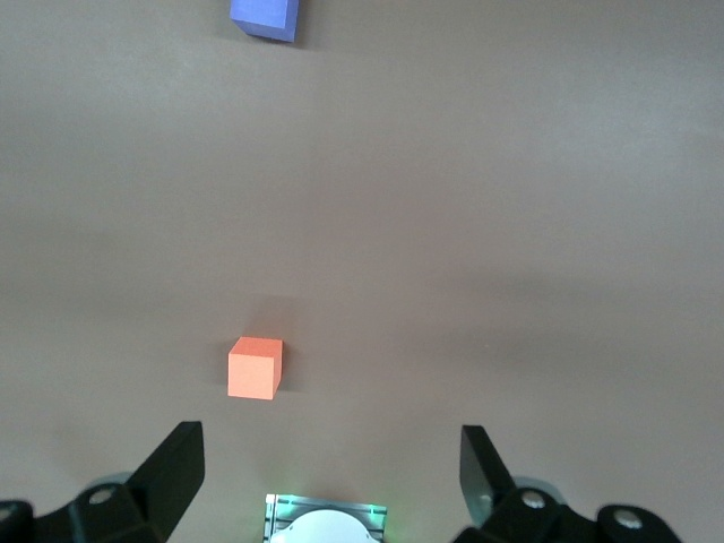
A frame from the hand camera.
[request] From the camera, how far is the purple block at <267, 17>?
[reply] 18.3 in
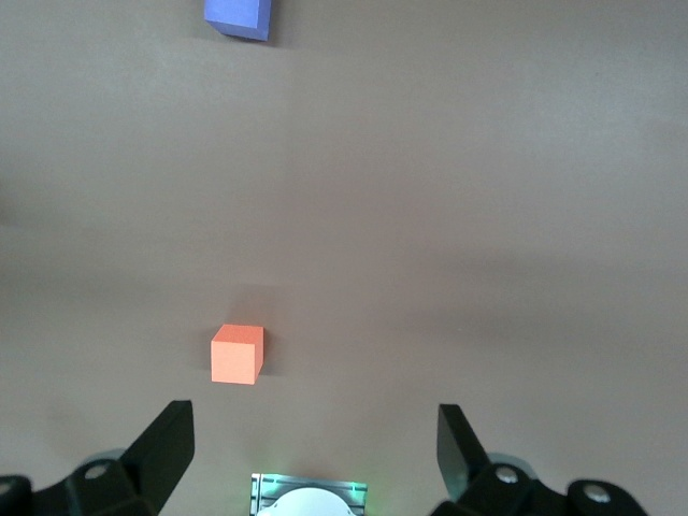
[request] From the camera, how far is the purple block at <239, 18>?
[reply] 18.0 in
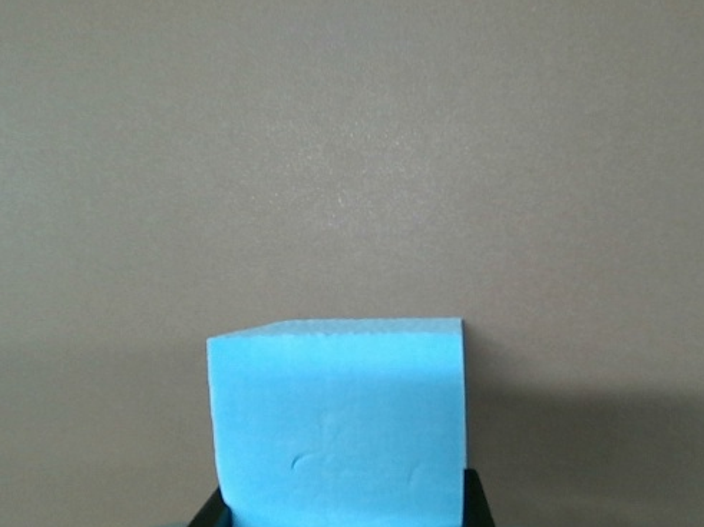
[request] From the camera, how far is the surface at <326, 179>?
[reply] 7.5 in
